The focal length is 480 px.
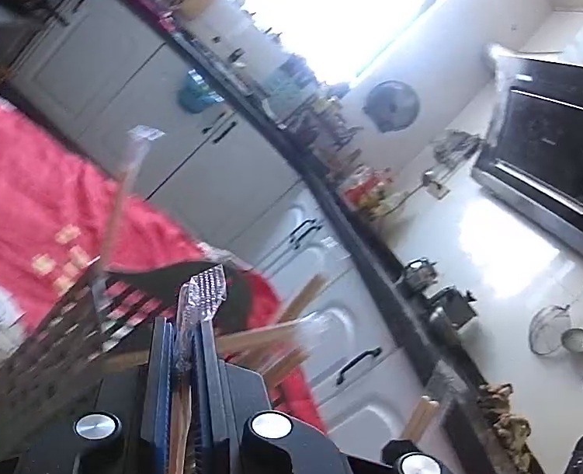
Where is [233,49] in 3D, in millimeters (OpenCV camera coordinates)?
(-269, -963, 2327)

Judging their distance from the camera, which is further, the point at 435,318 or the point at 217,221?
the point at 217,221

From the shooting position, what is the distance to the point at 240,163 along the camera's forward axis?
2001 mm

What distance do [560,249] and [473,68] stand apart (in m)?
1.478

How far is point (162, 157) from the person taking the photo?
194.1 cm

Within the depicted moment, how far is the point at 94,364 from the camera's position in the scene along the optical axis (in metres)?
0.205

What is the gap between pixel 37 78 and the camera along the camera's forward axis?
1716 mm

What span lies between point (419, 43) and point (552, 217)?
1.415m

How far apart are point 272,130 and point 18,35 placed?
1.140 metres

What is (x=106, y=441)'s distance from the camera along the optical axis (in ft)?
0.232

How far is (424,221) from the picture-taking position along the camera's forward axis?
2233 millimetres

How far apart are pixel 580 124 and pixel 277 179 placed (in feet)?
4.169

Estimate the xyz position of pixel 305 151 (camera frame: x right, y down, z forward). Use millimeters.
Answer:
(75, -410, 2318)

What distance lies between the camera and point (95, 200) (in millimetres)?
543

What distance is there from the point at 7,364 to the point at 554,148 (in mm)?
1794

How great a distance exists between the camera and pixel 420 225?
2.229m

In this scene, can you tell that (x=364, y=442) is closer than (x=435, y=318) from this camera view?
Yes

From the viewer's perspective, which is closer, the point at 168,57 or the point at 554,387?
the point at 554,387

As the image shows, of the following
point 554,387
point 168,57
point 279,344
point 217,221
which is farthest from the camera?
point 217,221

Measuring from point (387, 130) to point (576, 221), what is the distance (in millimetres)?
1368

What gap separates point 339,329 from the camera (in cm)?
118.8

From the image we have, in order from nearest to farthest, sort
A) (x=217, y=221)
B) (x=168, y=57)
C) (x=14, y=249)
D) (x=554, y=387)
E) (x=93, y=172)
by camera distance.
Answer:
1. (x=14, y=249)
2. (x=93, y=172)
3. (x=554, y=387)
4. (x=168, y=57)
5. (x=217, y=221)

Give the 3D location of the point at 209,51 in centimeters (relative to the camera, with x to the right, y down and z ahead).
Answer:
(-37.5, -91.8, 223.0)
